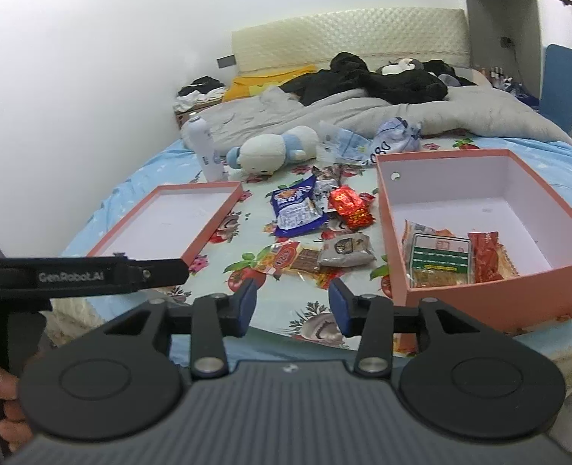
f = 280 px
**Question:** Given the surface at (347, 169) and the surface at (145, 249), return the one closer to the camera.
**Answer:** The surface at (145, 249)

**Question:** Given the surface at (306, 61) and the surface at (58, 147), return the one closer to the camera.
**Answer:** The surface at (58, 147)

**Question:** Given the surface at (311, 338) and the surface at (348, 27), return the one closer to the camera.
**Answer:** The surface at (311, 338)

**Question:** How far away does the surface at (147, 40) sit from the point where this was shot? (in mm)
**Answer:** Around 1470mm

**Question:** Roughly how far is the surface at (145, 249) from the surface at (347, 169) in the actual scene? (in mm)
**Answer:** Around 537mm

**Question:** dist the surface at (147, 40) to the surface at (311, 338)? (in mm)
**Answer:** Around 2136mm

